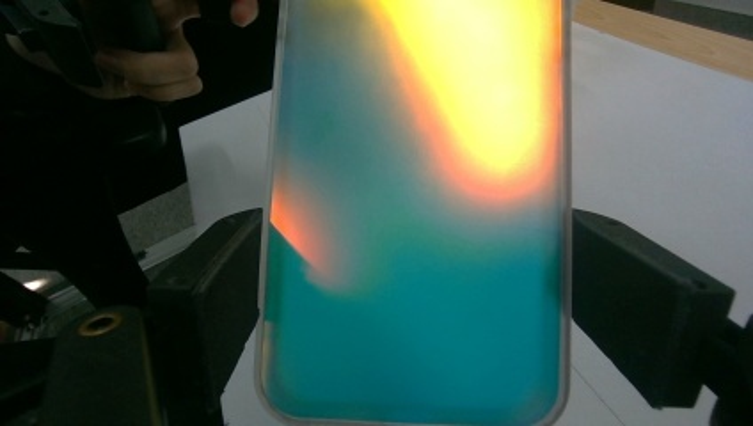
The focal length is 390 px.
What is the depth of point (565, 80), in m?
0.086
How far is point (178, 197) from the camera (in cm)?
173.4
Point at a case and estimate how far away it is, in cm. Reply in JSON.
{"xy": [418, 220], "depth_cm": 8.0}
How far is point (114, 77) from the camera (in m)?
0.223
